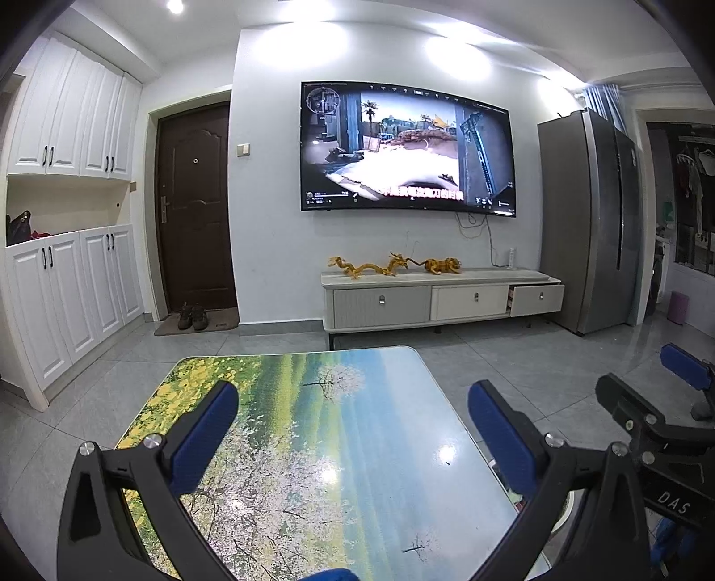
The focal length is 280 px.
- Am I right that the landscape-printed table near x=313, y=402 is closer to the camera than point x=131, y=230, or not? Yes or no?
- Yes.
- Point x=494, y=138 — depth?
- 1.55 m.
- Given 1 m, is point x=458, y=267 nearer the camera than that? Yes or no?
- No.
- Quick sanity check: point x=454, y=181 more than 0.9 m out from the camera? Yes or no?
- Yes.
- What's the distance to point x=252, y=134 from the camera position?
- 1.44 m.
